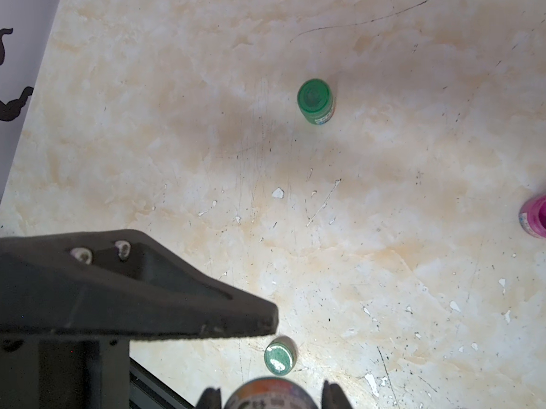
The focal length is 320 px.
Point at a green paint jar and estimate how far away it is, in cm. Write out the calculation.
Location: (314, 93)
Edge pixels: (300, 109), (332, 94)
Apparent size = √((332 − 300)² + (109 − 94)²) = 35 px
Real size ≈ 3.3 cm
Distance from the camera = focal length × real size / apparent size = 320 × 3.3 / 35 = 30.2 cm
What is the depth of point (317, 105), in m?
0.31
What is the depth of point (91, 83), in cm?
45.5
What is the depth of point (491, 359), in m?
0.28
